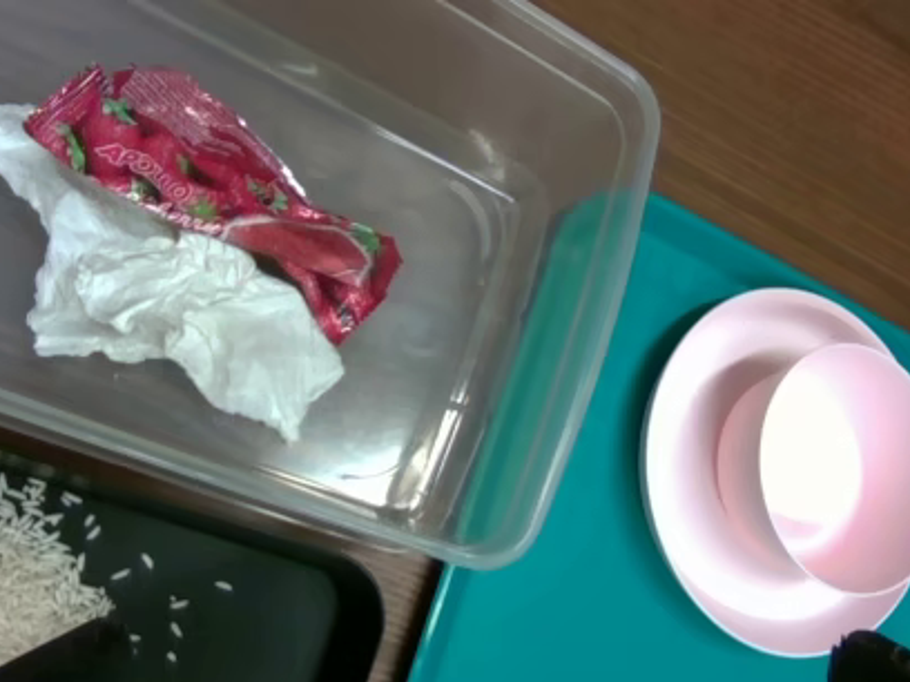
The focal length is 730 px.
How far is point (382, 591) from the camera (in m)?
0.31
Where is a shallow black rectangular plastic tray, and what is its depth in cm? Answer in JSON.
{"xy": [273, 649], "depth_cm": 29.1}
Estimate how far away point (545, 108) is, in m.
0.29
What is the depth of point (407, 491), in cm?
31.9
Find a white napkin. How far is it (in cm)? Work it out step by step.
Location: (155, 293)
Edges: (69, 355), (160, 220)
Size in pixels = √((160 - 69)² + (355 - 220)²) = 163 px
True size ≈ 5.8 cm
Distance from the camera = focal length · true size / size in pixels = 730 · 5.8 / 163 = 26.0 cm
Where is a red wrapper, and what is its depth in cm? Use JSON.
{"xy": [130, 123], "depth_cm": 25.2}
